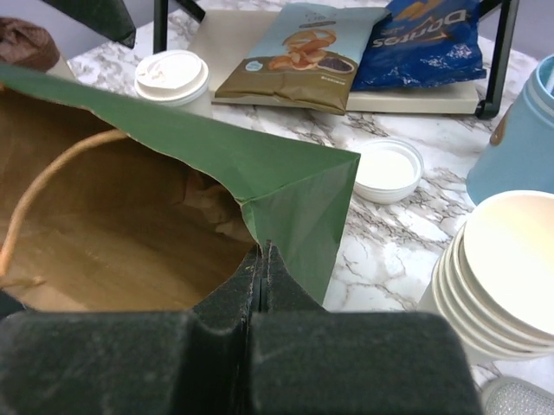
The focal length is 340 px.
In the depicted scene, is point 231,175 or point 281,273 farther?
point 231,175

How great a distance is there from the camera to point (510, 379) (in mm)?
304

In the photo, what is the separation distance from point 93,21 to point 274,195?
15.7 centimetres

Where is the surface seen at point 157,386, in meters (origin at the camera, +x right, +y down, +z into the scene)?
(-0.011, 0.017, 0.032)

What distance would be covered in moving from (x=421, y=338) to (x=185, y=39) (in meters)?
0.73

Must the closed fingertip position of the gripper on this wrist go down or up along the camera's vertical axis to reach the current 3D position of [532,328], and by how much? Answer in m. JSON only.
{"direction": "down", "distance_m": 0.040}

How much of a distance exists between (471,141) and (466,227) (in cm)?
33.3

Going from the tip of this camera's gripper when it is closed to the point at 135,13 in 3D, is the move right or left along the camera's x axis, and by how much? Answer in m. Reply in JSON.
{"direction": "left", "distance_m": 0.286}

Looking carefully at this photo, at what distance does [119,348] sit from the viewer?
3.2 cm

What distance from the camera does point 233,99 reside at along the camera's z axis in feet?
1.65

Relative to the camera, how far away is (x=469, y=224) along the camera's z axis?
199 millimetres

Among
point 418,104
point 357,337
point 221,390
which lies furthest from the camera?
point 418,104

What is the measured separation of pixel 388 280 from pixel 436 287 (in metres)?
0.12

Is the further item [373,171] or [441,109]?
[441,109]

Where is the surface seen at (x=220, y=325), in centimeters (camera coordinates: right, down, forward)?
(-1.2, 2.4, 6.9)

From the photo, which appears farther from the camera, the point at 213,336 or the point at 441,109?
the point at 441,109

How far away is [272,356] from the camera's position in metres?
0.03

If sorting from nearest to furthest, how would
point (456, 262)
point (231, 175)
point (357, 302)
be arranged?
point (231, 175) → point (456, 262) → point (357, 302)

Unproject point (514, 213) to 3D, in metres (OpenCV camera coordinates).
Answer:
(0.142, 0.003, 0.203)

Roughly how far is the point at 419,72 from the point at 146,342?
1.650 feet

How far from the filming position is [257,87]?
48.1 cm

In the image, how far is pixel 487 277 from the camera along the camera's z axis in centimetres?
18.2

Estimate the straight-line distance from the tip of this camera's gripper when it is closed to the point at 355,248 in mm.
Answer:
258

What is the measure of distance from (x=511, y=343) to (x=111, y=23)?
0.29 m

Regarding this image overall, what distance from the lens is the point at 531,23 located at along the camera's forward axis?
1.815ft

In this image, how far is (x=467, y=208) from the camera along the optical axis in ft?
1.34

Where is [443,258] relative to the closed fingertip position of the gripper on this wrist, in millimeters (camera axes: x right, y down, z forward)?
(121, 14, 87)
